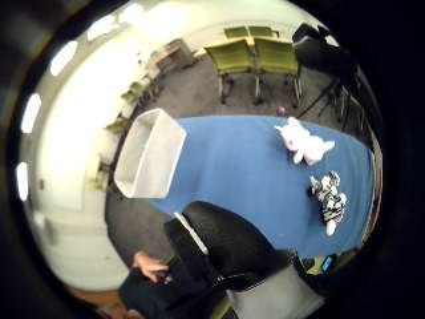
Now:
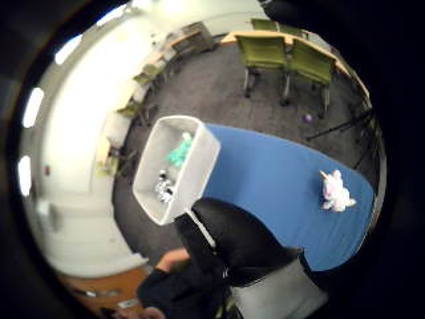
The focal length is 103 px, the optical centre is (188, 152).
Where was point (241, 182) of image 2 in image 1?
[207, 158]
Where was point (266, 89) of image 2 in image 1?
[240, 93]
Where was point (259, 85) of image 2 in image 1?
[234, 91]
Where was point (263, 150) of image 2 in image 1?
[223, 129]
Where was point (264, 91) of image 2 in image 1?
[239, 95]
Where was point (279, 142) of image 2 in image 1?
[237, 120]
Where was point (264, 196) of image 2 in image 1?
[231, 165]
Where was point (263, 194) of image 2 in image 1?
[229, 164]
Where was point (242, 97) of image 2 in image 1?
[219, 104]
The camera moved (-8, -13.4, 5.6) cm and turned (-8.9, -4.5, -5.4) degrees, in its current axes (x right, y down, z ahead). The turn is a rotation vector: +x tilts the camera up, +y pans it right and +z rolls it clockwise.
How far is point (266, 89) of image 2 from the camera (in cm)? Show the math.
In image 1: (240, 93)
Lens distortion: too large to triangulate
Estimated depth ~ 97.0 cm
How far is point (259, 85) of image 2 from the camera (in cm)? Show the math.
In image 1: (234, 91)
Lens distortion: too large to triangulate
Estimated depth ~ 102.6 cm
